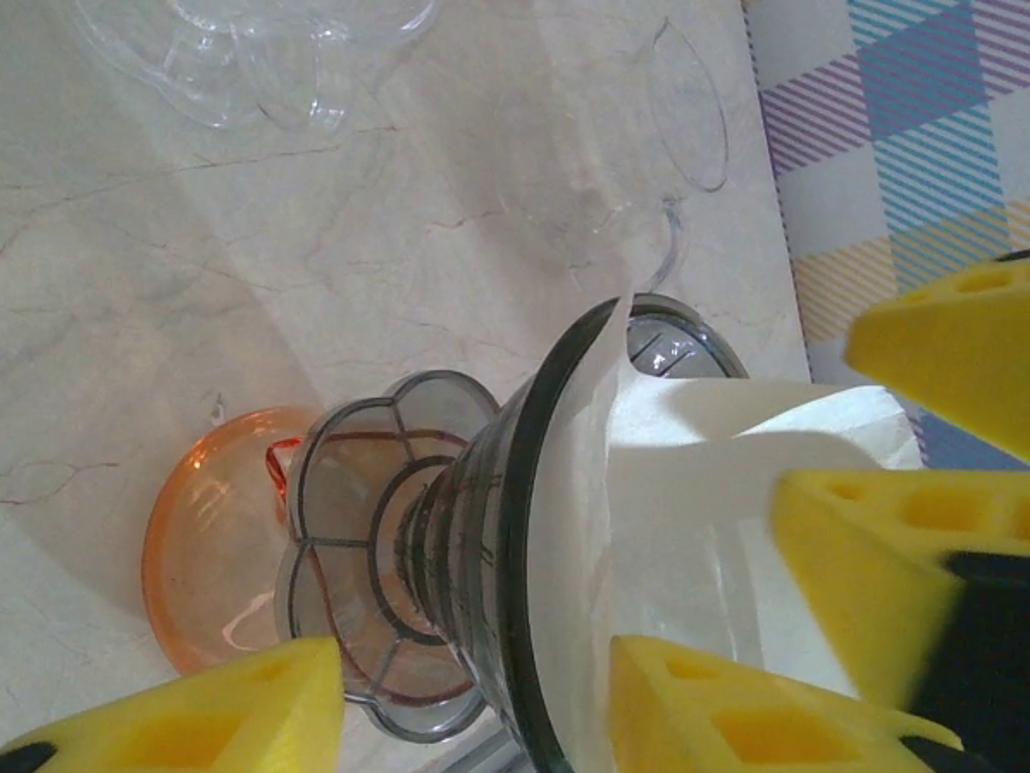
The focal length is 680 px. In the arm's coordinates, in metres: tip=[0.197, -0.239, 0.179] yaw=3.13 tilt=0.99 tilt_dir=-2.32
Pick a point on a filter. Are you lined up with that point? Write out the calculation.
Filter: at (738, 491)
Going straight down, the gripper lands at: (90, 613)
Offset right in the image ≈ 0.050 m
Offset up in the image ≈ 0.028 m
Image right, in the arm's axes = (cos(yaw), sin(yaw)) = (cos(3.13), sin(3.13)) = (-1.000, 0.012)
Image up, in the arm's axes = (-sin(yaw), cos(yaw)) = (-0.012, -1.000)
Move = offset right × image right + offset up × image up = 0.050 × (-1.000, 0.012) + 0.028 × (-0.012, -1.000) = (-0.050, -0.027) m
Target = tip + move = (0.197, -0.239) + (-0.050, -0.027) = (0.147, -0.266) m
Length of the move = √((-0.050)² + (-0.027)²) = 0.057 m
Lined up (within 0.02 m)? 0.057 ≥ 0.02, so no
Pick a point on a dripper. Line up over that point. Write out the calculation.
Dripper: at (446, 551)
Going straight down, the gripper lands at: (90, 613)
Offset right in the image ≈ 0.022 m
Offset up in the image ≈ 0.017 m
Image right, in the arm's axes = (cos(yaw), sin(yaw)) = (cos(3.13), sin(3.13)) = (-1.000, 0.012)
Image up, in the arm's axes = (-sin(yaw), cos(yaw)) = (-0.012, -1.000)
Move = offset right × image right + offset up × image up = 0.022 × (-1.000, 0.012) + 0.017 × (-0.012, -1.000) = (-0.022, -0.017) m
Target = tip + move = (0.197, -0.239) + (-0.022, -0.017) = (0.175, -0.256) m
Length of the move = √((-0.022)² + (-0.017)²) = 0.028 m
Already lined up (within 0.02 m)? 0.028 ≥ 0.02, so no
